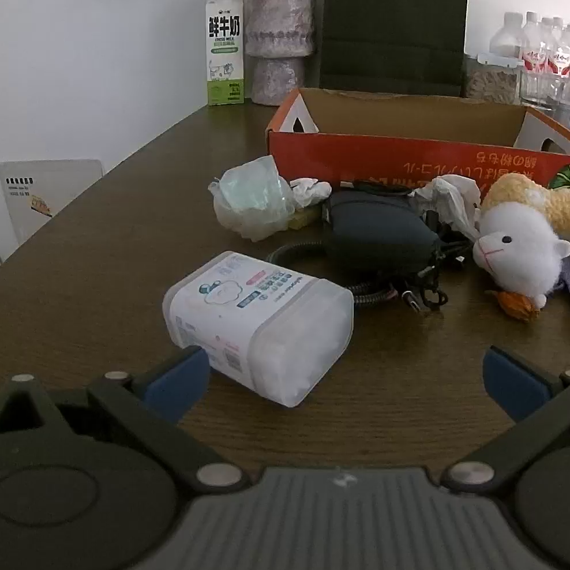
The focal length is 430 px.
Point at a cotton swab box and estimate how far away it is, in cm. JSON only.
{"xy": [257, 323], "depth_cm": 19.1}
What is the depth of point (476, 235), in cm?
32.7
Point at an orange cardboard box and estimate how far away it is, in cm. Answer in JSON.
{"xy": [436, 145], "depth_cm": 35.6}
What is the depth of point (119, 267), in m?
0.30
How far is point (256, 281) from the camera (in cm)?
22.0
